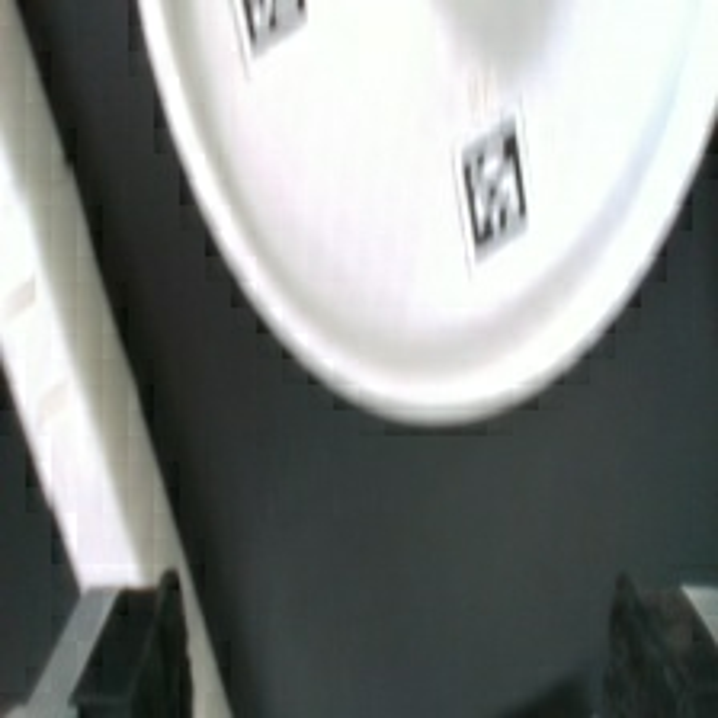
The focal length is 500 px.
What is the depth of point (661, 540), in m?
0.215
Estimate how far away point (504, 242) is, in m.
0.187
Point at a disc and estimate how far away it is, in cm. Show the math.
Position in the image: (437, 206)
Edge pixels: (206, 211), (674, 211)
Apparent size = 674 - 206 = 468 px
Real size ~ 16.0 cm
Depth = focal length * real size / apparent size = 500 * 16.0 / 468 = 17.1 cm
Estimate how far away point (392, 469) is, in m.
0.201
